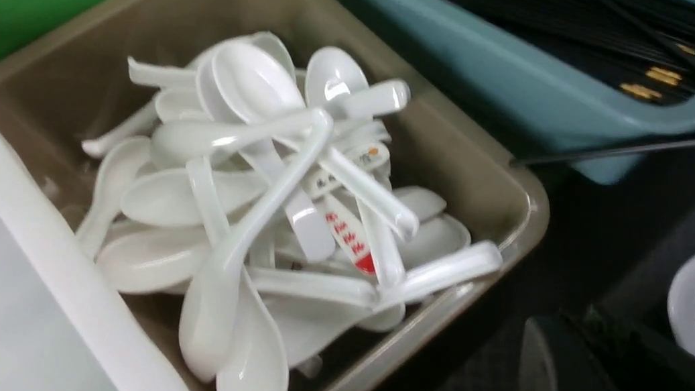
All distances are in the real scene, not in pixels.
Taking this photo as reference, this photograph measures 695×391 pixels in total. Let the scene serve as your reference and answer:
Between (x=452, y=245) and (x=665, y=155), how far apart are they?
0.189 metres

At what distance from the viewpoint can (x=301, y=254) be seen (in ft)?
1.114

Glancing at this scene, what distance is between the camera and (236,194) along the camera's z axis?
34.7cm

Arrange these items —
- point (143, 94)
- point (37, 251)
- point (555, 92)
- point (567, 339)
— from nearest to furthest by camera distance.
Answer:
point (567, 339), point (37, 251), point (555, 92), point (143, 94)

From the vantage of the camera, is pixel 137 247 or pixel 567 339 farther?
pixel 137 247

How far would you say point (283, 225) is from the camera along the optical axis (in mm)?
346

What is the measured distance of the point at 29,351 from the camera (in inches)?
15.41

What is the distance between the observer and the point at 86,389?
379mm

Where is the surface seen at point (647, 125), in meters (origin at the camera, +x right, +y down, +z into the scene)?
(0.158, -0.037, 0.321)

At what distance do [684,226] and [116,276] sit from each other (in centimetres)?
36.4

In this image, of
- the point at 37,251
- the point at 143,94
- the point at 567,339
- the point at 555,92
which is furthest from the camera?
the point at 143,94

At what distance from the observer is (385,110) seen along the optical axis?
1.153 feet

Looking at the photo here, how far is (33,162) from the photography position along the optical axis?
0.386 meters

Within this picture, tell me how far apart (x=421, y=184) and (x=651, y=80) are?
0.591 feet

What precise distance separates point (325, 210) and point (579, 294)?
180 millimetres

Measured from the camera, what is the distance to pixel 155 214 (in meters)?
0.337

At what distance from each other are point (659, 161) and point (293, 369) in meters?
0.298

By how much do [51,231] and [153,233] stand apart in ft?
0.229

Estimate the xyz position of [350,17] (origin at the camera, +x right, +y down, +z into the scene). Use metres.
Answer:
(0.002, -0.117, 0.401)

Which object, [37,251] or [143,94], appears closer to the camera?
[37,251]

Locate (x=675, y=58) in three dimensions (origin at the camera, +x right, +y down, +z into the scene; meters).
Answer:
(0.230, -0.096, 0.429)

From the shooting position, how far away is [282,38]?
450 millimetres

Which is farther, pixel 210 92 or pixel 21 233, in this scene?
pixel 210 92
